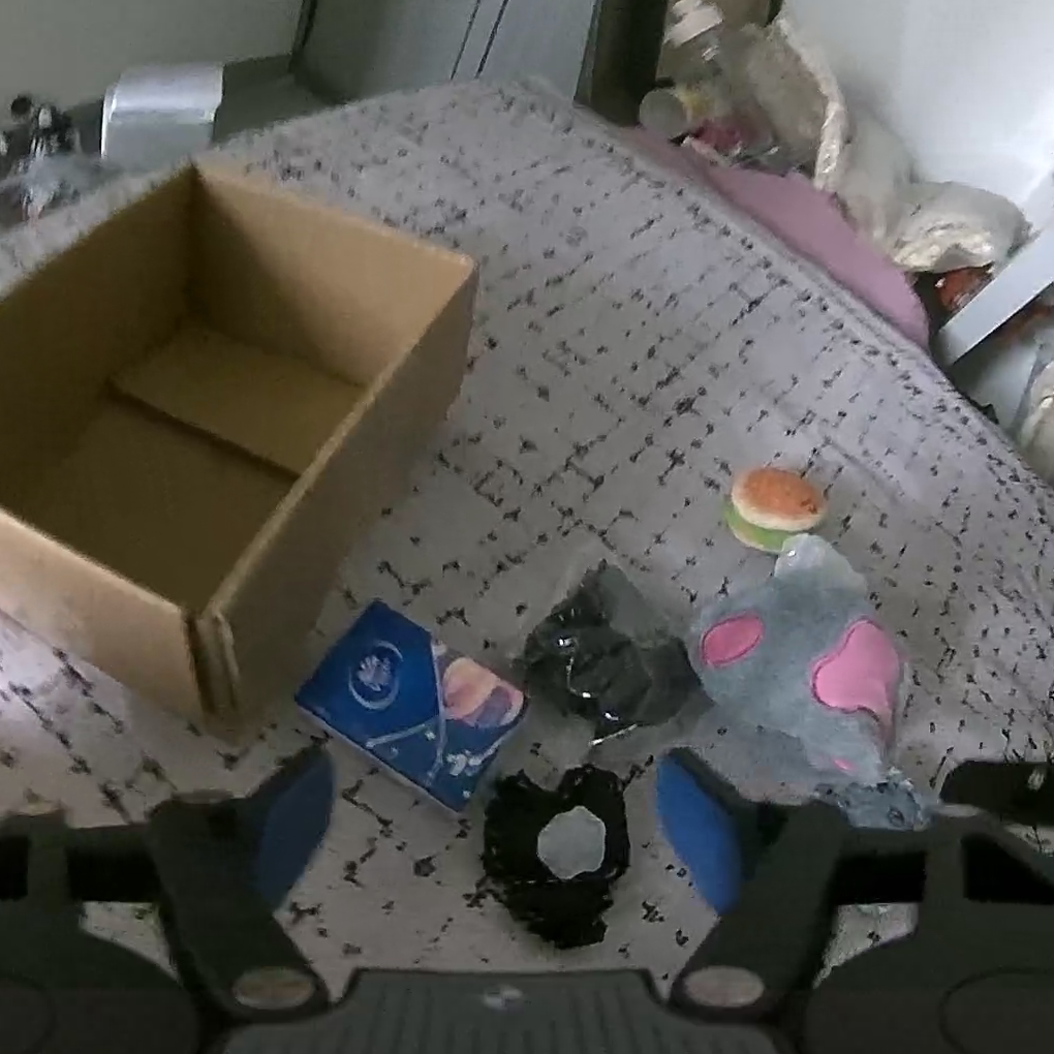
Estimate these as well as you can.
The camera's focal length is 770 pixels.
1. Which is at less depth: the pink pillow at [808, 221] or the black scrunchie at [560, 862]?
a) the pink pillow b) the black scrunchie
b)
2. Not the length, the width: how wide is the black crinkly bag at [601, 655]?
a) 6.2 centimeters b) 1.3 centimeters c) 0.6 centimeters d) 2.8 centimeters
a)
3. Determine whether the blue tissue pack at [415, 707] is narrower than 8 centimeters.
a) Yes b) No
a)
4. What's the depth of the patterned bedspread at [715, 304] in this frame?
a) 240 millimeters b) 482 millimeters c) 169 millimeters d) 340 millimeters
b)
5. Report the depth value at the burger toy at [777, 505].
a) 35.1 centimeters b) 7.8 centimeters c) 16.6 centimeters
a)
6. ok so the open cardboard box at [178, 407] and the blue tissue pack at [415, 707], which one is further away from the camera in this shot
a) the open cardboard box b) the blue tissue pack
a)
